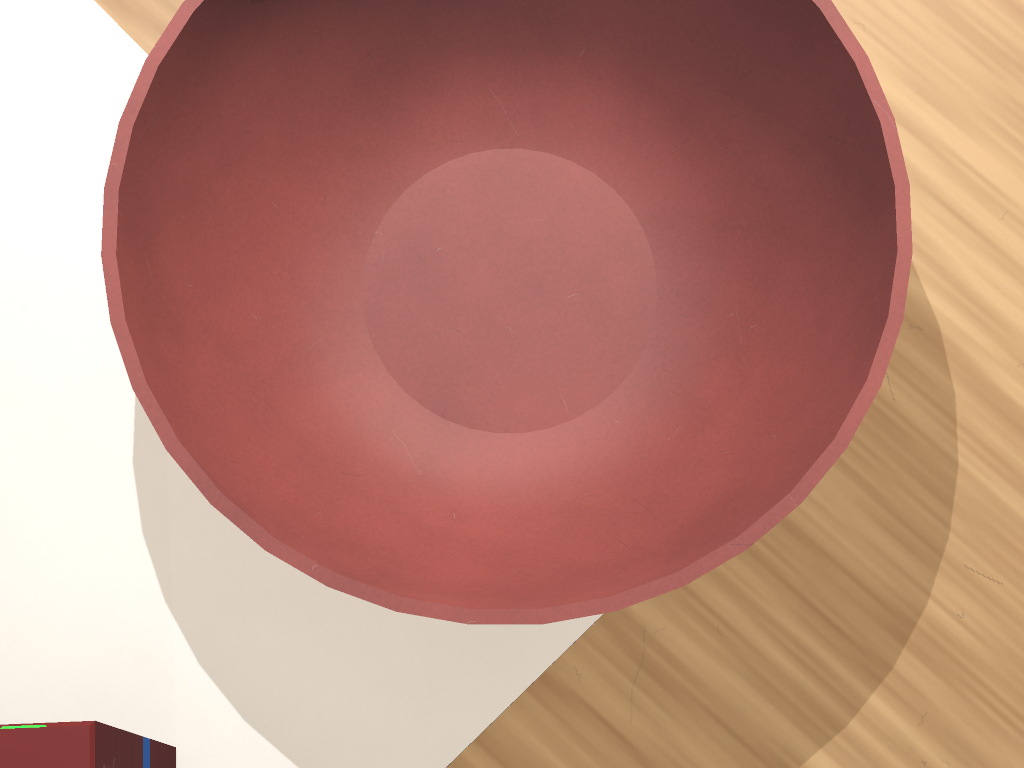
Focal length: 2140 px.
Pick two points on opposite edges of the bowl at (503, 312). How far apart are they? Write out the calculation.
Actual size ≈ 15.7 cm
Edge pixels: (109, 312), (903, 312)
Apparent size = 903 − 109 = 794 px
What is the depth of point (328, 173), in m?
0.479
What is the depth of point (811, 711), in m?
0.463
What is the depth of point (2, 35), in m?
0.498
